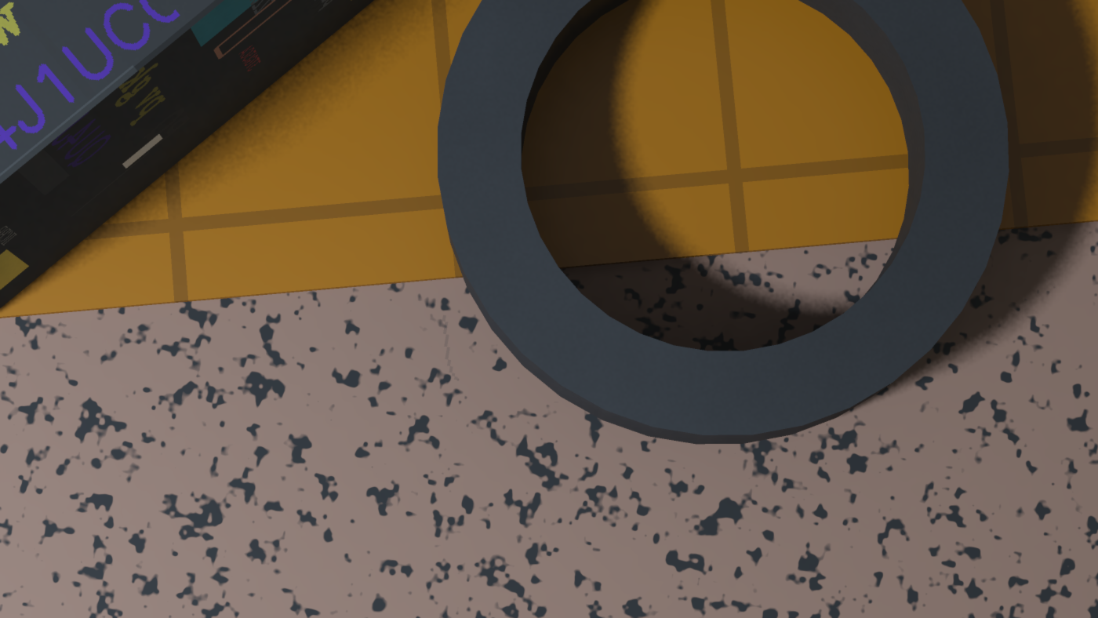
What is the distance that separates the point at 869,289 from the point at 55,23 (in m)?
0.17

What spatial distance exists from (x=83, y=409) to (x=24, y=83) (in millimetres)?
95

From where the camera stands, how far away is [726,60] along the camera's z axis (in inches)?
22.34

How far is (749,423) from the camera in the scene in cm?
53.5

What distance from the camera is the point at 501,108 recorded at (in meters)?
0.54

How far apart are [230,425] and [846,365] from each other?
120 millimetres

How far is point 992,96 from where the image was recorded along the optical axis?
0.54 m

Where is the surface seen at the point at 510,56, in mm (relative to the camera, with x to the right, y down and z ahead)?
(-7, -47, 543)

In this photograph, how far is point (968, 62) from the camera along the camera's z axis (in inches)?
21.39

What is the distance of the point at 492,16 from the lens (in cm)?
54.4

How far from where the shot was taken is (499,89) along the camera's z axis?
0.54m

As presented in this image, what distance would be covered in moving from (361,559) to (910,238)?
122mm

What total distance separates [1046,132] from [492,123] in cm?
11.1

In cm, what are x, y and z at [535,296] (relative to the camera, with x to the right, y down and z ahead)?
(-0.3, -0.2, 53.8)

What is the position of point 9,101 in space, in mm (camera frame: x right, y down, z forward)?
(-91, -35, 485)

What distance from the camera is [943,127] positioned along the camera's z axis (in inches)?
21.33

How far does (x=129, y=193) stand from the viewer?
0.56m

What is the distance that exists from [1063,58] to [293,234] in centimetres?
15.5
